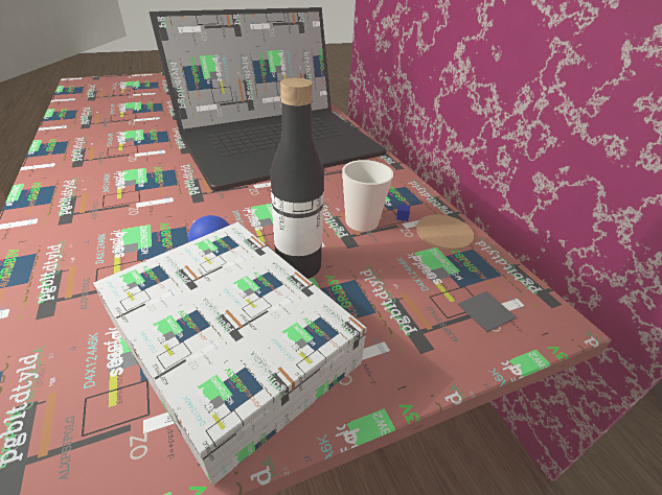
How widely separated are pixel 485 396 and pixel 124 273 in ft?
1.28

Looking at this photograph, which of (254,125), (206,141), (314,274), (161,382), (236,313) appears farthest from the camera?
(254,125)

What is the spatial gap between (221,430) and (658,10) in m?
0.74

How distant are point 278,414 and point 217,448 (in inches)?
2.26

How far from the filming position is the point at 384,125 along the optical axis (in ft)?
4.15

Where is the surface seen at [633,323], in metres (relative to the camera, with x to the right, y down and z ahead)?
(0.512, 0.128, 0.646)

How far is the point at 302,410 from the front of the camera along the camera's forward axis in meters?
0.35

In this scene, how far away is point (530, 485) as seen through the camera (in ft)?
2.94

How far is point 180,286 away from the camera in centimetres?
38.5

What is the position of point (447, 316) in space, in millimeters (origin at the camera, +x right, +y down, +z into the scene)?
(136, 81, 446)

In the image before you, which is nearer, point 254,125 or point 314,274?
point 314,274

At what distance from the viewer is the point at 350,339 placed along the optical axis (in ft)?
1.13

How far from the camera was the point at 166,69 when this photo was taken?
0.74 meters

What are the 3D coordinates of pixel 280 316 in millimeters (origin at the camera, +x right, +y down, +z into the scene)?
(-47, 66, 360)

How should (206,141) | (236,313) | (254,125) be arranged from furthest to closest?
(254,125) → (206,141) → (236,313)

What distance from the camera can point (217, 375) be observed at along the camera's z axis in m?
0.31

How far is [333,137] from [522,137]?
1.266 ft

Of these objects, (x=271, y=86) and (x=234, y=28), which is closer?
(x=234, y=28)

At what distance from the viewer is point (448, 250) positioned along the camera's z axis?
544 mm

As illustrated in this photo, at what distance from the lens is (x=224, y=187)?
2.106 feet

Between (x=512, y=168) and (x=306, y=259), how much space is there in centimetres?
57.2

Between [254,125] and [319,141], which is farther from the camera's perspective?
[254,125]

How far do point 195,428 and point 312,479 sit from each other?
2.406ft
